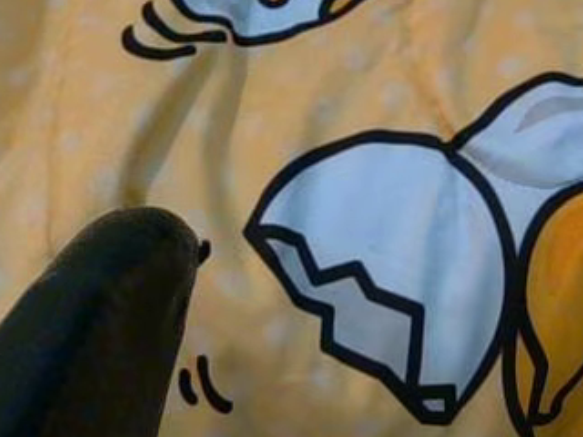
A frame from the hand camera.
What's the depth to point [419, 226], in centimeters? 28.4 cm
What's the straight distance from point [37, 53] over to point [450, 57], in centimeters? 18.2 cm
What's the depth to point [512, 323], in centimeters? 27.8 cm
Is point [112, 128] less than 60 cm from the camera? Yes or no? Yes
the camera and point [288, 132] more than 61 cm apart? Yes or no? No
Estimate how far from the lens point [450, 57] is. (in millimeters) 313 mm
